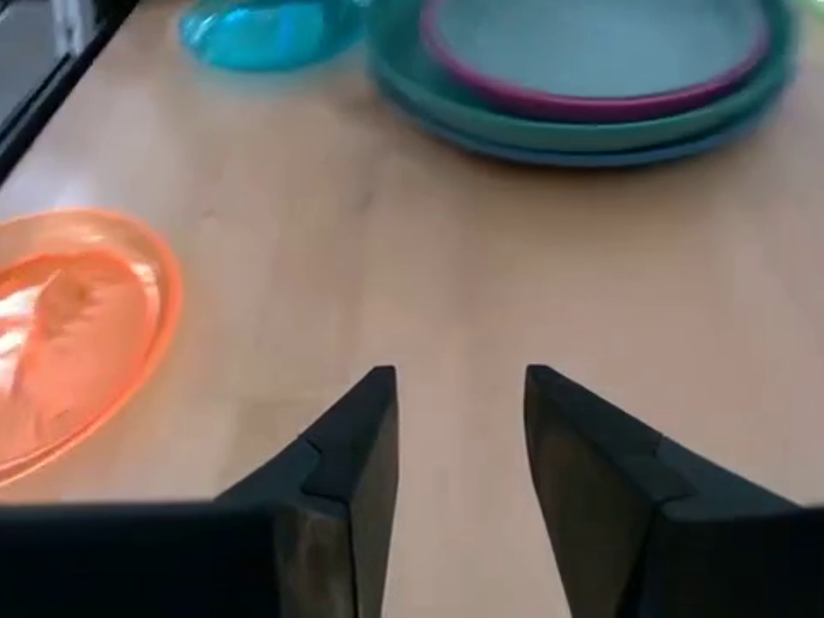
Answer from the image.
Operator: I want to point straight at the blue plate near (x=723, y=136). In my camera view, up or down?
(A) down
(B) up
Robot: B
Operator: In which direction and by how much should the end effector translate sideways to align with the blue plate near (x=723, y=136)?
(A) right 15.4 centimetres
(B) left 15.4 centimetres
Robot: A
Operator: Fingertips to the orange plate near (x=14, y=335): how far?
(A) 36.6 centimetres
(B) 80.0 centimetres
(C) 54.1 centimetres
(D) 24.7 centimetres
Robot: D
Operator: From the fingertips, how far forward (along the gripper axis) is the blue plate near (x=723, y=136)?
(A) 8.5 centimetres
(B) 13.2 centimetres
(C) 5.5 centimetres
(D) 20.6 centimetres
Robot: D
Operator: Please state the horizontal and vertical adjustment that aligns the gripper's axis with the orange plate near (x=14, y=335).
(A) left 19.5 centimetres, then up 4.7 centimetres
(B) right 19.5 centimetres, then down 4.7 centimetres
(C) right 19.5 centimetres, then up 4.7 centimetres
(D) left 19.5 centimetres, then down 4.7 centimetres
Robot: D
